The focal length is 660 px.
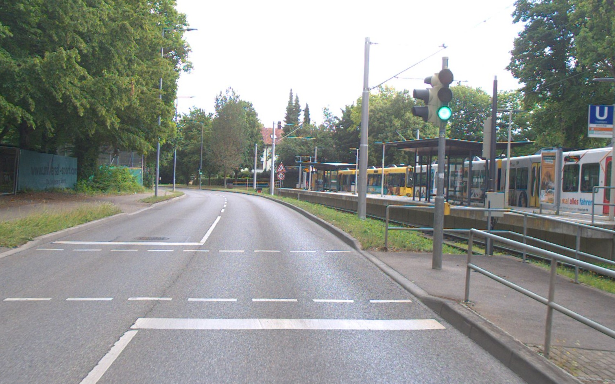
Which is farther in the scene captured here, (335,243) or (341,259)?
(335,243)

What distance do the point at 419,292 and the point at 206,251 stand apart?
5784 mm

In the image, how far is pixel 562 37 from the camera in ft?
140

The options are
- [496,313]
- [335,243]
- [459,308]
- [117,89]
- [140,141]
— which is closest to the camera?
[459,308]

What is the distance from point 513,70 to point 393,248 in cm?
3580

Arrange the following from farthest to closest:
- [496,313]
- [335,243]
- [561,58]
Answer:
[561,58] > [335,243] > [496,313]

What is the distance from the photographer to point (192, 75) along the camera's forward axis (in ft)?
150

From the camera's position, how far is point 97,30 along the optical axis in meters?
22.5

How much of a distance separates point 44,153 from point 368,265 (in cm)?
2914

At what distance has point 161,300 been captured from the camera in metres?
8.17

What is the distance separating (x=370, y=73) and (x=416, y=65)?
186 cm

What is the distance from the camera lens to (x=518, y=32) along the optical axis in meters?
44.6

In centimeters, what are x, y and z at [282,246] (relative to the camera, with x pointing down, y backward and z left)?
(114, -1460, 56)

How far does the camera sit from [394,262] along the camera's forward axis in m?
11.8

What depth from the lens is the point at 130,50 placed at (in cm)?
2309

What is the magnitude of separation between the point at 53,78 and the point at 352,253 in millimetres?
11127

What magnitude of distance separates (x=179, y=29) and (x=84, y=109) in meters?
27.9

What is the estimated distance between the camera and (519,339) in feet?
21.5

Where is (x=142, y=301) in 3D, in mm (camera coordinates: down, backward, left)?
(1277, -8026, 2019)

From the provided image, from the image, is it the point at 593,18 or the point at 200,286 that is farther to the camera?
the point at 593,18

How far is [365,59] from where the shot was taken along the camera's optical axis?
2566 centimetres

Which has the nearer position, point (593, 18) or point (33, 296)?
point (33, 296)

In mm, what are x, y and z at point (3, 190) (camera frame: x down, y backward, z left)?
(-63, -31392, 14700)
